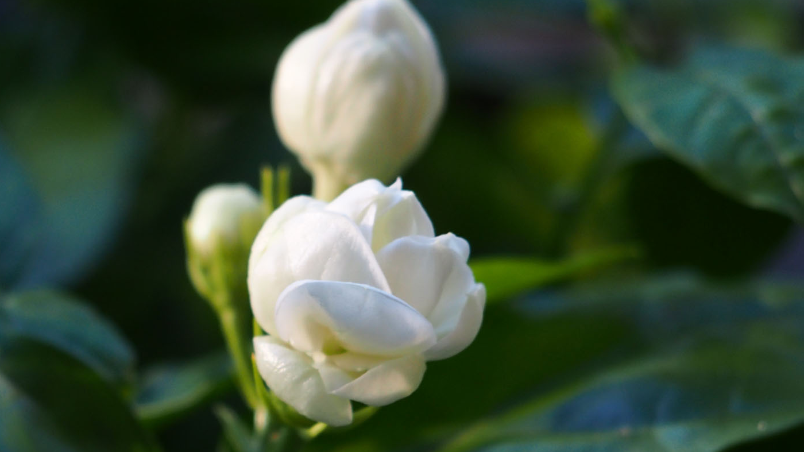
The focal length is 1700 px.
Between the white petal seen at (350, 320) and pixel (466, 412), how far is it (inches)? 2
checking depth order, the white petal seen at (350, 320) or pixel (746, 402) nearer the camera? white petal seen at (350, 320)
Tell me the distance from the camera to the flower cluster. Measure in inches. 7
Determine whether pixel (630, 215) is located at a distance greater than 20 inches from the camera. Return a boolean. false
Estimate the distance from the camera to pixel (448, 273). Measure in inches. 7
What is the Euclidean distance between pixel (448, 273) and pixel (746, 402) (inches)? 2
